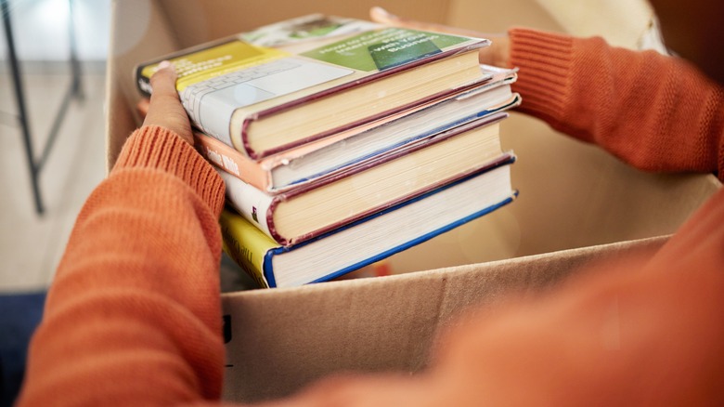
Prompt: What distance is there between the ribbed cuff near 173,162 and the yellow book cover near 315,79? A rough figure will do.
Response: 108 mm

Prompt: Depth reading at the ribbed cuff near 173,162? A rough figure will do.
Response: 485 mm

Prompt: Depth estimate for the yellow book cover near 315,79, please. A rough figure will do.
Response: 512 mm

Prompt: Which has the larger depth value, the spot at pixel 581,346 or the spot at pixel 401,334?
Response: the spot at pixel 401,334

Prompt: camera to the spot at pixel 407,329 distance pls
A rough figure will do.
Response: 491 mm

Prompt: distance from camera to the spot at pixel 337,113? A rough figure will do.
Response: 507 mm

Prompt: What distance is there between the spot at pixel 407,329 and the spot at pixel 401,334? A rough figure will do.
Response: 5 mm

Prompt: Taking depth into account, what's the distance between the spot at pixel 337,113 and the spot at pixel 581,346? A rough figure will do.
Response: 238 mm

